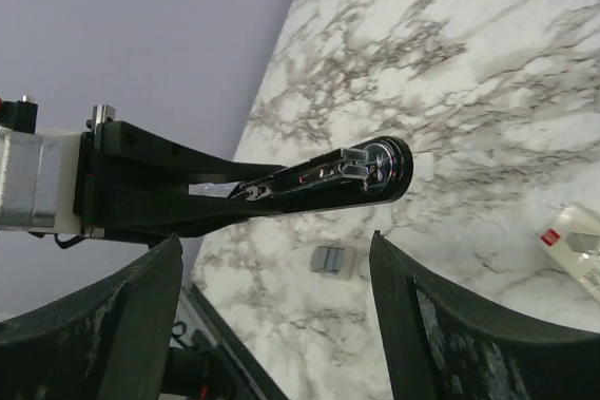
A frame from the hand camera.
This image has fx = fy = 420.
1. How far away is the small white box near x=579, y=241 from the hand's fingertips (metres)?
0.182 m
